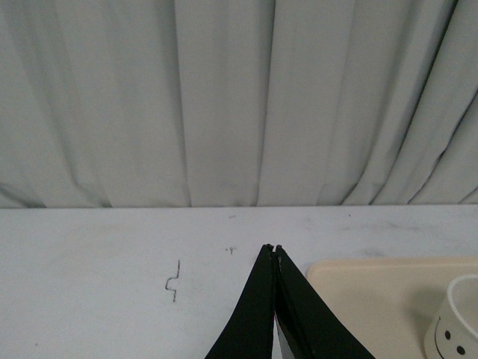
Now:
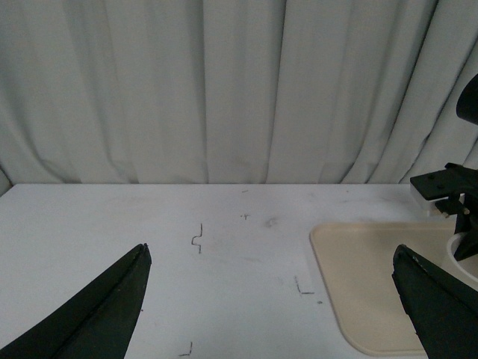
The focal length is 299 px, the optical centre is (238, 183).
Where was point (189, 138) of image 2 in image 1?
[165, 158]
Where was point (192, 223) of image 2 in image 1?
[168, 259]
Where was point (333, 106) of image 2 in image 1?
[333, 121]
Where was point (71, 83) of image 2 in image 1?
[20, 96]
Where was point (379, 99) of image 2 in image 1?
[387, 112]
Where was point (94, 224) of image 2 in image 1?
[52, 261]
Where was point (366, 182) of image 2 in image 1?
[370, 203]
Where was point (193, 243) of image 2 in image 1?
[167, 287]
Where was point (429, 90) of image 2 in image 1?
[446, 102]
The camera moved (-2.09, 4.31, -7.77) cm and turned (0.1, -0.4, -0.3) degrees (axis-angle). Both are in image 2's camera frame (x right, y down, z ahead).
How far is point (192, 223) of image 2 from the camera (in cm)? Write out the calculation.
In image 1: (168, 259)
Lens distortion: small
With the camera's turn undone = (168, 259) rotated by (-0.1, 0.4, 0.3) degrees = (170, 259)
Shift in y = 259 − 223 = 36 px
Pixels from centre = 259 − 183 = 76 px
Depth = (focal length × move down − pixels from centre × move ahead) ÷ shift = (299 × 4.31 − 76 × (-7.77)) ÷ 36 = (1288.69 − (-590.52)) ÷ 36 = 1879.21 ÷ 36 = 52.2 cm
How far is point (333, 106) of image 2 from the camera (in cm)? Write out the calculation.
In image 1: (333, 121)
Lens distortion: small
With the camera's turn undone = (333, 121) rotated by (-0.1, 0.4, 0.3) degrees = (336, 122)
Shift in y = 122 − 106 = 16 px
Pixels from centre = 122 − 183 = -61 px
Depth = (focal length × move down − pixels from centre × move ahead) ÷ shift = (299 × 4.31 − (-61) × (-7.77)) ÷ 16 = (1288.69 − 473.97) ÷ 16 = 814.72 ÷ 16 = 50.9 cm
